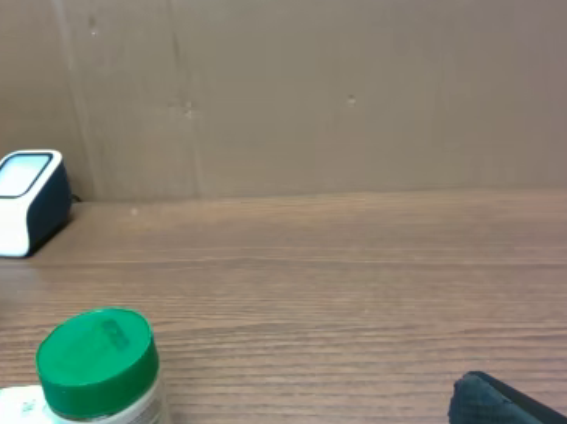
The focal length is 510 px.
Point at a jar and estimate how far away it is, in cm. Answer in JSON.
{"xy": [97, 353], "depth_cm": 27.7}
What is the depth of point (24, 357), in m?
0.413
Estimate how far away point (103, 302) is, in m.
0.472
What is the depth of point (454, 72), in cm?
54.2
